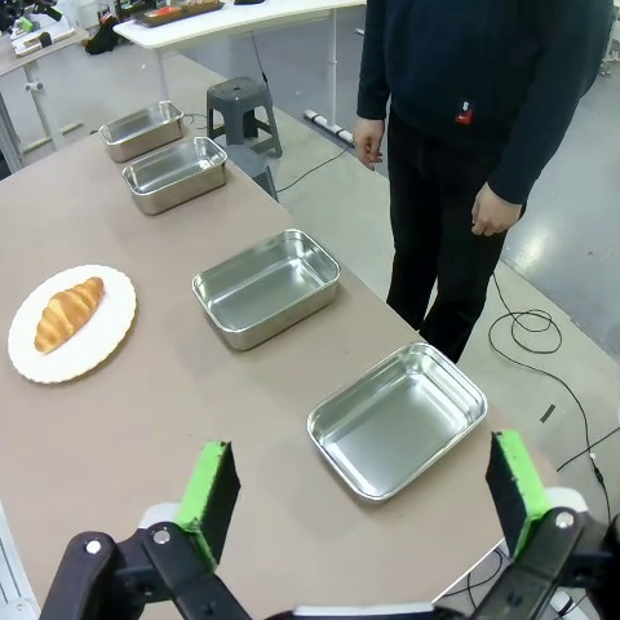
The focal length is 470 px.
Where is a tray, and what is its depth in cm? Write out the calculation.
Location: (384, 429)
Edges: (335, 468), (457, 368)
Apparent span = √((457 − 335)² + (468 − 368)²) = 158 px
True span ≈ 18.4 cm
Depth = focal length × true span ÷ apparent span = 470 × 18.4 ÷ 158 = 54.7 cm
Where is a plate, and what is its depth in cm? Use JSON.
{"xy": [102, 332], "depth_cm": 61.4}
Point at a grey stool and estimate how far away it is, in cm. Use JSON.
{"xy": [235, 97], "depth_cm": 210.7}
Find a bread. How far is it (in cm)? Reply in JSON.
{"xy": [71, 306], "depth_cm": 61.1}
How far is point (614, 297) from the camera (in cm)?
183.6
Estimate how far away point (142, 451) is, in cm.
51.6
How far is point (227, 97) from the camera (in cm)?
211.4
